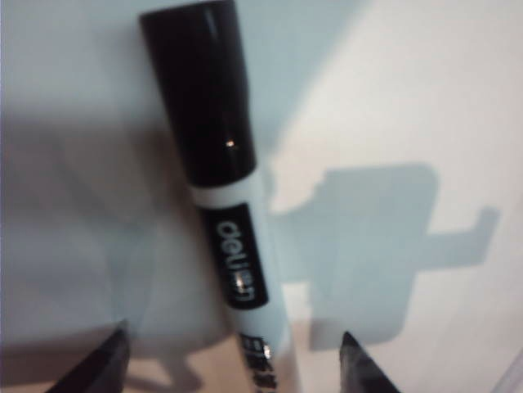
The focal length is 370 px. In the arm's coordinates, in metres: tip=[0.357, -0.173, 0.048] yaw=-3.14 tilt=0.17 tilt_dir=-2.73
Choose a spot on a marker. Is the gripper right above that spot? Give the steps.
Marker: pixel (193, 40)
Spot straight below the gripper: (232, 346)
Offset right in the picture: about -0.005 m
Offset up in the picture: about 0.072 m
Picture right, in the arm's axes = (cos(yaw), sin(yaw)) = (cos(-3.14), sin(-3.14)) = (-1.000, -0.002)
Picture up, in the arm's axes = (-sin(yaw), cos(yaw)) = (0.002, -1.000)
Move = offset right * picture right + offset up * picture up = -0.005 * (-1.000, -0.002) + 0.072 * (0.002, -1.000) = (0.005, -0.072) m
Goal = tip + move = (0.357, -0.173) + (0.005, -0.072) = (0.362, -0.245) m
Distance to move = sqrt(0.005^2 + (-0.072)^2) = 0.072 m
Lined up (within 0.02 m)? 0.072 >= 0.02, so no
